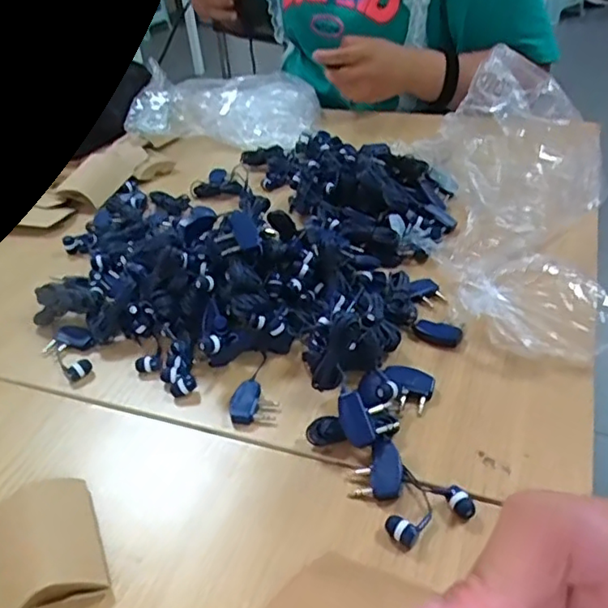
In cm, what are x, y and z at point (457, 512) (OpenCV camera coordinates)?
(8.6, 11.7, 34.4)

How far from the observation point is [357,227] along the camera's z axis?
56.5 cm

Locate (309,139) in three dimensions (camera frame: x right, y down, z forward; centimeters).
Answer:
(0.7, -20.7, 77.0)

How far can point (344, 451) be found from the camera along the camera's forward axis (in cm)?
38.5

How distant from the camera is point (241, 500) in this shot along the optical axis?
36.7cm

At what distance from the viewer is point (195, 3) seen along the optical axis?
1061mm

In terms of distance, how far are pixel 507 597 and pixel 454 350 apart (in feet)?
1.059

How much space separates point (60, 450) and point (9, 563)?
0.084 metres

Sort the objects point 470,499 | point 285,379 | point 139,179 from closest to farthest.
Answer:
point 470,499, point 285,379, point 139,179

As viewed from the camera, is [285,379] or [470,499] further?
[285,379]

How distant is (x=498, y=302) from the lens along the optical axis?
0.433m

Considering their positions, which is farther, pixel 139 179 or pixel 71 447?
pixel 139 179

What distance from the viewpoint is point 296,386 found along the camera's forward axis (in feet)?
1.438

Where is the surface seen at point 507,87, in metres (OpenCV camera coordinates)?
(0.205, -0.218, 0.618)

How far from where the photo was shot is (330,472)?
0.380m

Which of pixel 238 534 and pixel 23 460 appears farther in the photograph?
pixel 23 460

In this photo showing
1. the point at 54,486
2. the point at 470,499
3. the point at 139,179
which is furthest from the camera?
the point at 139,179

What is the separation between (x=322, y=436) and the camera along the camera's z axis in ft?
1.267

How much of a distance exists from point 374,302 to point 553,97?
28.8 cm

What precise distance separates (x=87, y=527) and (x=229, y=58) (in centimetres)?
188.5

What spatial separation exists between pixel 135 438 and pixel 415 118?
605mm

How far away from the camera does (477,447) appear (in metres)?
0.381

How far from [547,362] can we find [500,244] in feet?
0.479
